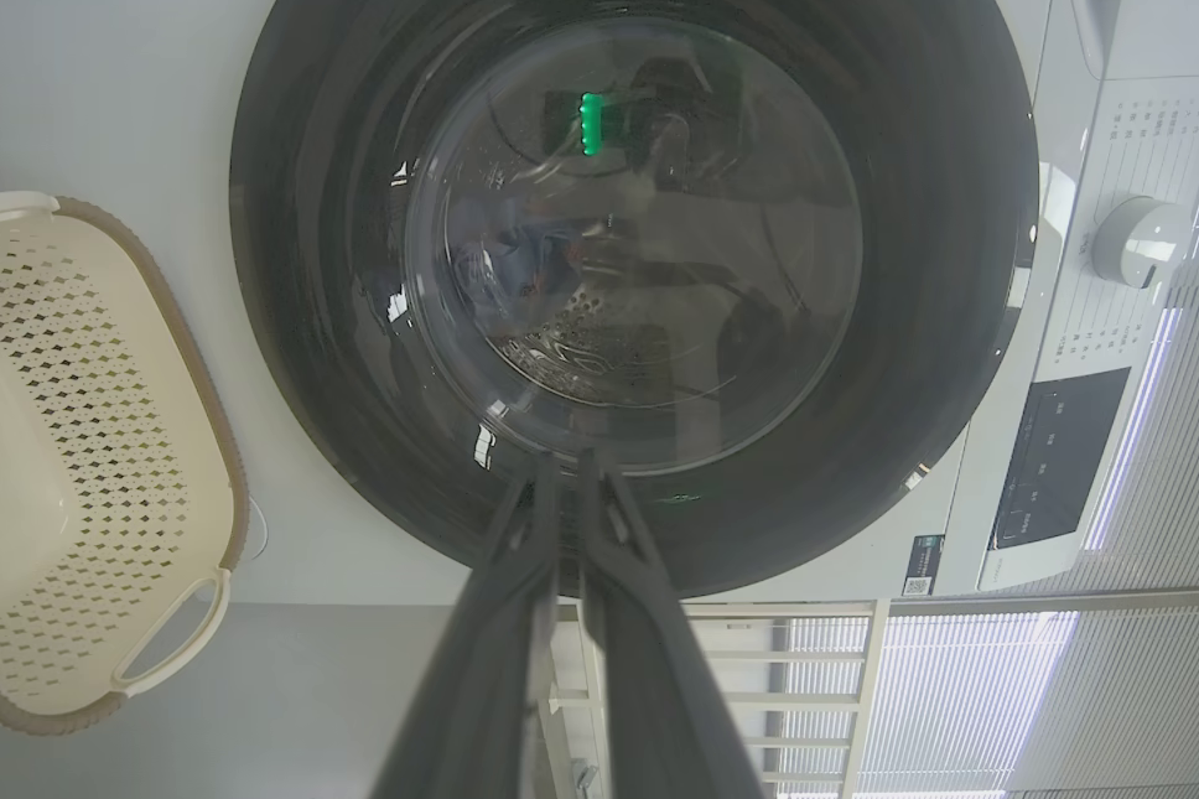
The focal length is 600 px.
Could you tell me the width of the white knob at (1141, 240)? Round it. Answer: about 0.05 meters
